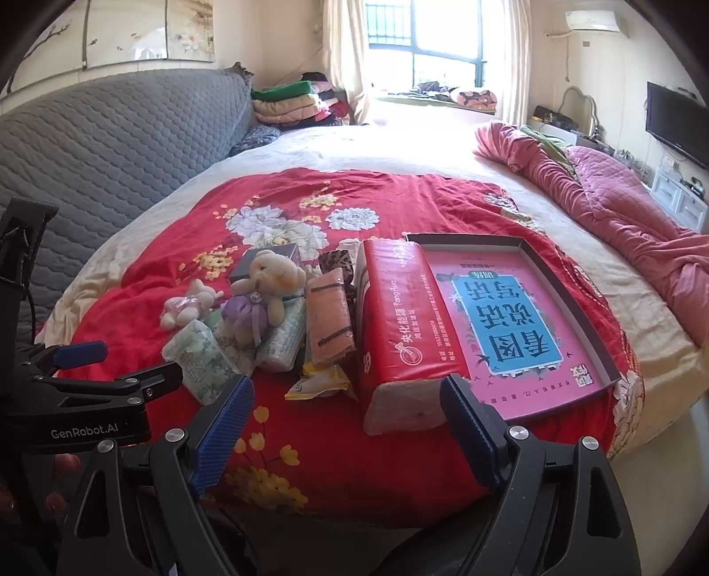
please estimate depth for the spot at (421,264)
A) 47.3 cm
B) 26.5 cm
C) 14.9 cm
=> B
Is the distance from the camera to the spot at (413,360) greater than the distance to the spot at (483,107)?
A) No
B) Yes
=> A
Please give distance of the spot at (413,360) from the spot at (421,264).
A) 6.2 cm
B) 22.9 cm
C) 11.9 cm
=> C
Tell me the distance from the viewpoint to the spot at (231,348).
A) 26.3 cm
B) 55.7 cm
C) 12.4 cm
=> A
Does the spot at (325,426) sit beyond the 30 cm mark from the camera?
A) Yes
B) No
=> B
Say the depth of the spot at (293,453).
A) 13.9 cm
B) 21.2 cm
=> B
